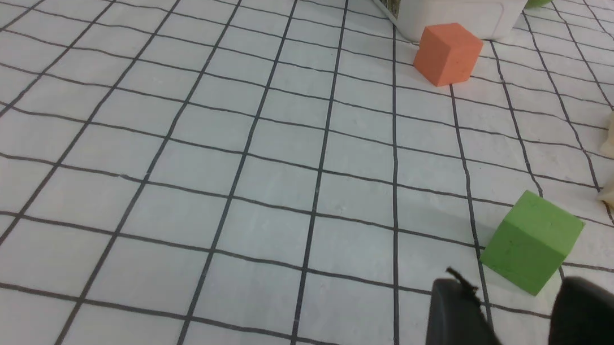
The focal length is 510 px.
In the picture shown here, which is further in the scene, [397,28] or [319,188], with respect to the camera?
[397,28]

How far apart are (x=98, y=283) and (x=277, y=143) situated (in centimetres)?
14.2

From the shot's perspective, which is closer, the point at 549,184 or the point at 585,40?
the point at 549,184

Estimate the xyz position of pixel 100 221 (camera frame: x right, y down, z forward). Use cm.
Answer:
(-10.4, 2.5, 26.0)

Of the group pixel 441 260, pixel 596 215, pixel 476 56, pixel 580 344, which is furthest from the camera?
pixel 476 56

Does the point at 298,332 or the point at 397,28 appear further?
the point at 397,28

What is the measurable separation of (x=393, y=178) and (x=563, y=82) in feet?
0.810

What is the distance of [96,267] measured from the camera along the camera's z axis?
240mm

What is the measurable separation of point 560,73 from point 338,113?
249 millimetres

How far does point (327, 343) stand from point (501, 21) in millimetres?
370

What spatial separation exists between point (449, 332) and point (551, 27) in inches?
22.07

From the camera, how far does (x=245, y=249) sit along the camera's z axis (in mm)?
262

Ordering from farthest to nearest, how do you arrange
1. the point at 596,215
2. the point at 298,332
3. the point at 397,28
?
the point at 397,28 > the point at 596,215 > the point at 298,332

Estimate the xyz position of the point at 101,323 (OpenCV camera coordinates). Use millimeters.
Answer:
(-88, 65, 219)

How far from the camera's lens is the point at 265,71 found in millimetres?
393

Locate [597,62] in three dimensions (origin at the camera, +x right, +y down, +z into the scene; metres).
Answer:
(0.294, -0.111, 0.519)

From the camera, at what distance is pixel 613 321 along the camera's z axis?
3.73 inches

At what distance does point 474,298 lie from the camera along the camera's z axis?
0.337 ft

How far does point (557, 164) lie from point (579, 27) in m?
0.291

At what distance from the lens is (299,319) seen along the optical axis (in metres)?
0.236

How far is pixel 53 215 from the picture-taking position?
25.8cm

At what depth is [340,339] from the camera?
0.765 ft

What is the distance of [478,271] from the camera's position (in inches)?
10.99
